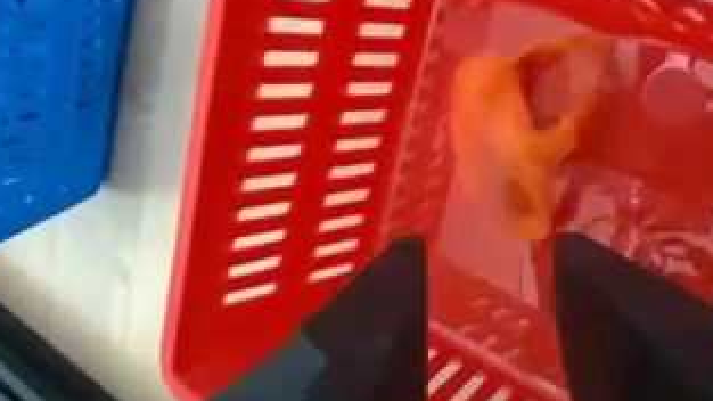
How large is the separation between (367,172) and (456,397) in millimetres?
58

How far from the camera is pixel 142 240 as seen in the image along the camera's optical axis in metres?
0.264

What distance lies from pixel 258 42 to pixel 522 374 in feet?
0.328

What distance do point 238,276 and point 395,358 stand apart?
10.3 cm

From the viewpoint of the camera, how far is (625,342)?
7.3 centimetres

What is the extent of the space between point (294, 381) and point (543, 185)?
0.355ft

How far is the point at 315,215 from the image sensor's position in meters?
0.181

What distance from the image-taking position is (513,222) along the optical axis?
0.560 feet

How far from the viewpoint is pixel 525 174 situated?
0.160 meters

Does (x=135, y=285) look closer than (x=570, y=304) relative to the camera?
No

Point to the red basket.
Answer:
(363, 140)

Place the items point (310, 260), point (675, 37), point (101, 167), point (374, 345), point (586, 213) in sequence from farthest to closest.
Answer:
1. point (101, 167)
2. point (310, 260)
3. point (586, 213)
4. point (675, 37)
5. point (374, 345)

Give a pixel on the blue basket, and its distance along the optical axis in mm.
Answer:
[23,26], 207 mm

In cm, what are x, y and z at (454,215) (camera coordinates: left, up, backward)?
(-2.5, -0.4, -18.4)

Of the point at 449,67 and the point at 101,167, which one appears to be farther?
the point at 101,167

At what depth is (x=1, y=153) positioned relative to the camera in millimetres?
220

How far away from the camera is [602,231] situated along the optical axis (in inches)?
6.30

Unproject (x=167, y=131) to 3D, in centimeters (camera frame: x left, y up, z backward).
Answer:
(6.1, 2.3, -24.5)

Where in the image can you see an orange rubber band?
(513, 137)

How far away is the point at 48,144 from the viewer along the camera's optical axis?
0.771ft
